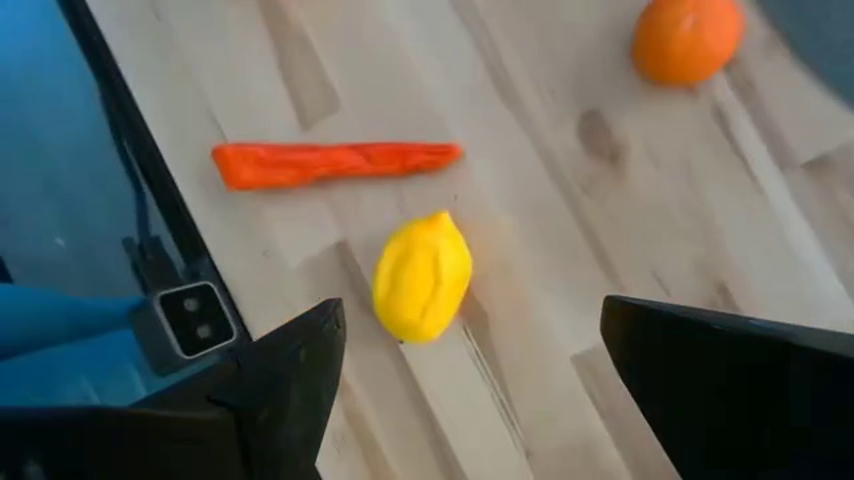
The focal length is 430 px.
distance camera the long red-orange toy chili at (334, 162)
9.7 in
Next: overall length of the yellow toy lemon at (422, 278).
2.8 in
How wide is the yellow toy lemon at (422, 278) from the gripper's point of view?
1.9 in
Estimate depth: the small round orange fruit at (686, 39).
7.4 in
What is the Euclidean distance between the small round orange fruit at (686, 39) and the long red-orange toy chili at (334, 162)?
7.2 in
